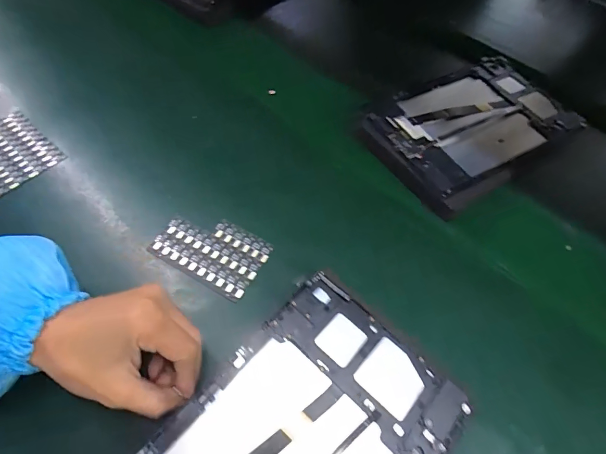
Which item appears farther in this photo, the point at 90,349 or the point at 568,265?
the point at 568,265

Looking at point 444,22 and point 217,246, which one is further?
point 444,22

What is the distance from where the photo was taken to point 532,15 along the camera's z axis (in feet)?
2.67

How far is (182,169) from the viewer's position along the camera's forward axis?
1.20 metres

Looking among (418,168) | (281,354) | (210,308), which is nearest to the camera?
(210,308)

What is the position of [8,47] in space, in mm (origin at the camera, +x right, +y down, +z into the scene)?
(-756, -460, 945)

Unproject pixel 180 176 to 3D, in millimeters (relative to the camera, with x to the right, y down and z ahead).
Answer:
(-406, -167, 1225)

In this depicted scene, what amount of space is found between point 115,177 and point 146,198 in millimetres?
116

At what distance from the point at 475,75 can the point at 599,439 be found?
413 millimetres

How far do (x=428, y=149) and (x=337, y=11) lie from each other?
0.44 metres

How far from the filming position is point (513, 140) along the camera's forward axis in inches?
16.77

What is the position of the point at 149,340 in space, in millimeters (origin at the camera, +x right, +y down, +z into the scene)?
(-95, 70, 228)

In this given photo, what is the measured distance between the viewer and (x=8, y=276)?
0.25 m

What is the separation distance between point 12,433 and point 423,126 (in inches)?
18.16

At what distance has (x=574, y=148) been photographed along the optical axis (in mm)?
499

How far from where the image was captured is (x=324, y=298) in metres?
0.30

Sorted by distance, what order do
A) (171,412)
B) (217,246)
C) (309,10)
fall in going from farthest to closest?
1. (309,10)
2. (217,246)
3. (171,412)

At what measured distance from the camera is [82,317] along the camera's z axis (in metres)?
0.23

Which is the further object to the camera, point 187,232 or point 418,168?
point 418,168

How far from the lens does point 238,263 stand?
0.34 meters

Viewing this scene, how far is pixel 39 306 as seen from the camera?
0.788 feet

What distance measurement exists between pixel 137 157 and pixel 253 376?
87.8 cm

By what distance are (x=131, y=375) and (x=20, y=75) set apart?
1128mm
